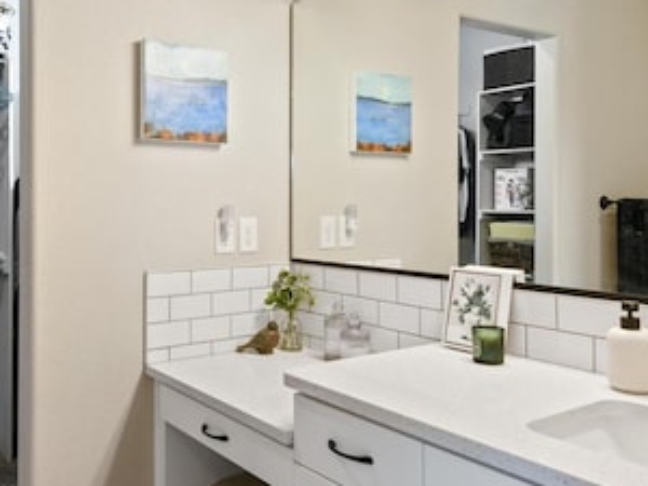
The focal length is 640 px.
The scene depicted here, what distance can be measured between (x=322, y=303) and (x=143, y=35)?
1.03m

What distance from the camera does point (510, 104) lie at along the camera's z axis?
5.88 ft

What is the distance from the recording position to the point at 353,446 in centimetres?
125

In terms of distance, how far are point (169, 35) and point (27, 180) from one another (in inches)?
24.8

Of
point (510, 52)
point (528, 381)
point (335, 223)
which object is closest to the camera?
point (528, 381)

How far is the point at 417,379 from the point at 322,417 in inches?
9.2

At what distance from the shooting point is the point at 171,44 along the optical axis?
1898mm

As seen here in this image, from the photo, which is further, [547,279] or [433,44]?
[433,44]

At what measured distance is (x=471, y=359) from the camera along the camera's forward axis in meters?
1.64

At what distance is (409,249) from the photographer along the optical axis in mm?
2004

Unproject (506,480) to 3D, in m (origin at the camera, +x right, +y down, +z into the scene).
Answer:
(0.27, 0.36, 1.03)

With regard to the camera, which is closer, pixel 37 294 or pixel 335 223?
pixel 37 294

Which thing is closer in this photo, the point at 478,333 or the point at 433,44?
the point at 478,333

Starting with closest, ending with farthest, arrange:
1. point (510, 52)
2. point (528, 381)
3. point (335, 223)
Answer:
point (528, 381), point (510, 52), point (335, 223)

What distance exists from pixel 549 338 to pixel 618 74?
0.62 meters

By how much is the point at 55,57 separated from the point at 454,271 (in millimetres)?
1240

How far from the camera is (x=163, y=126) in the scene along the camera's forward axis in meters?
1.87

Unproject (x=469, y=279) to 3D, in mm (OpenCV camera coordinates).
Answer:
(367, 100, 1781)

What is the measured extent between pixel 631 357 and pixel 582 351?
0.18 m

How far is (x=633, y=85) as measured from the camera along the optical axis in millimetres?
1563

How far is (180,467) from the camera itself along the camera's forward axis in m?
1.89

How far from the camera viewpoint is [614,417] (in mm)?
1343

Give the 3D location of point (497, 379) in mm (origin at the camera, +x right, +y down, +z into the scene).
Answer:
(361, 297, 1465)
